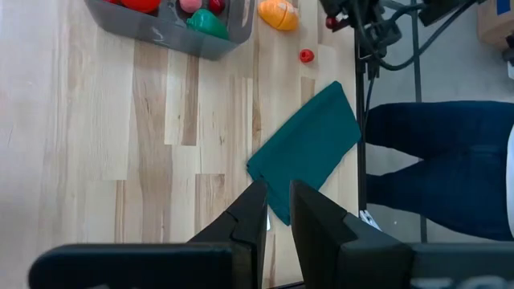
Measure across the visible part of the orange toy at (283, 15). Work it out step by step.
Physical size ≈ 6.3 cm
Endpoints: (259, 15), (297, 15)
Size in pixels = 297 - 259 = 38 px
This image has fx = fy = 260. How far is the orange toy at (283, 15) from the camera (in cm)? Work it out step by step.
Distance from the camera = focal length × physical size / size in pixels = 260 × 6.3 / 38 = 43.1 cm
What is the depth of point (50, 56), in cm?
30.6
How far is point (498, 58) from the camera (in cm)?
264.5
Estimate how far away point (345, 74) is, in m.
0.513
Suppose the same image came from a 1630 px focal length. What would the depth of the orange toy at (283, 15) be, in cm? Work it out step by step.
Distance from the camera = focal length × physical size / size in pixels = 1630 × 6.3 / 38 = 270.2 cm
